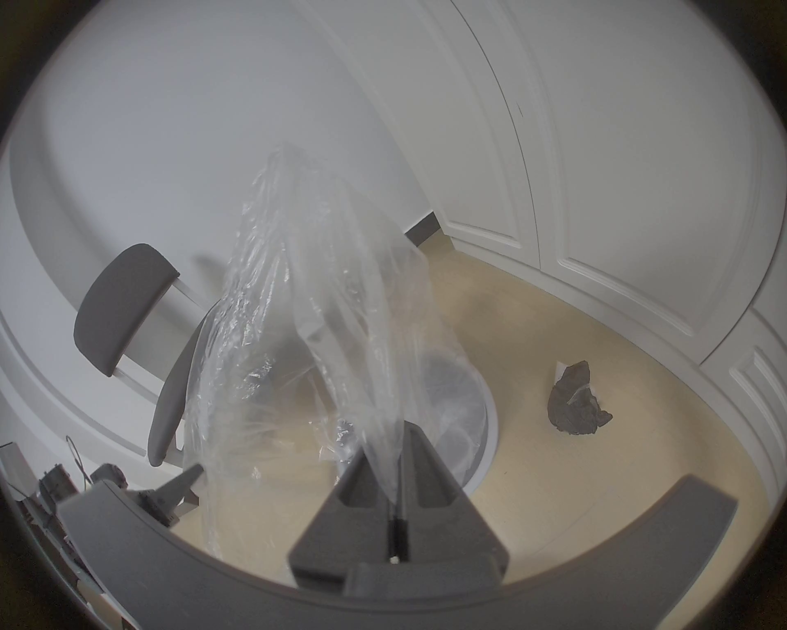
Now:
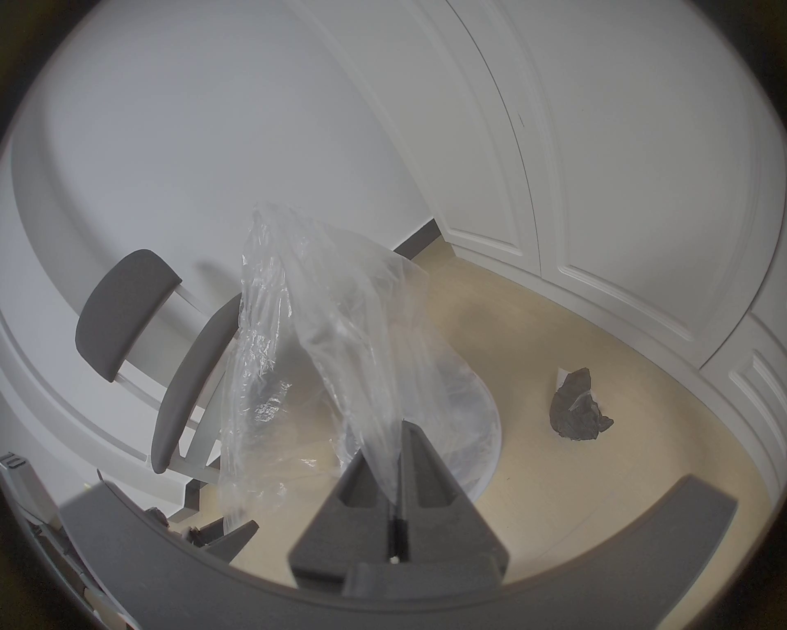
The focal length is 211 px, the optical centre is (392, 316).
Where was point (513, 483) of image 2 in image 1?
[510, 478]
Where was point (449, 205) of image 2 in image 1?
[448, 199]
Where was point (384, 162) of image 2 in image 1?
[383, 154]
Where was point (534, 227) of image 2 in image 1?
[533, 219]
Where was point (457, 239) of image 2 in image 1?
[456, 232]
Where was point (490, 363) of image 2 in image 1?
[488, 356]
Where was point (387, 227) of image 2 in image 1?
[386, 219]
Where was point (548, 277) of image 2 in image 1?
[547, 270]
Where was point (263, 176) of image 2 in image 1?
[261, 169]
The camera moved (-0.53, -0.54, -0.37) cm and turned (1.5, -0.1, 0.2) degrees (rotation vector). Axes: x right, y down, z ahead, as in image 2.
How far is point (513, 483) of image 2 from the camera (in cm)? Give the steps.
Match in image 1: (510, 478)
Lens distortion: too large to triangulate
Depth ≈ 30.1 cm
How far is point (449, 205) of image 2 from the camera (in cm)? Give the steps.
Match in image 1: (448, 199)
Lens distortion: too large to triangulate
Depth ≈ 56.0 cm
